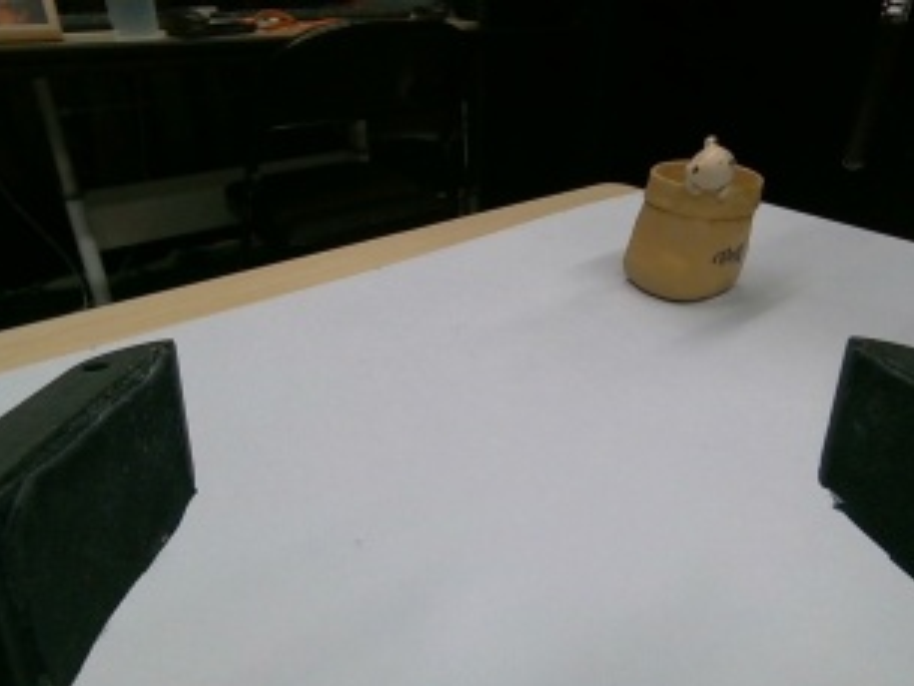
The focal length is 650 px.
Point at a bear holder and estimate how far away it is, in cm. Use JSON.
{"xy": [702, 196], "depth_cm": 40.6}
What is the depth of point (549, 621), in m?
0.23
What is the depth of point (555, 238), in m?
0.55
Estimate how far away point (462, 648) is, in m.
0.22
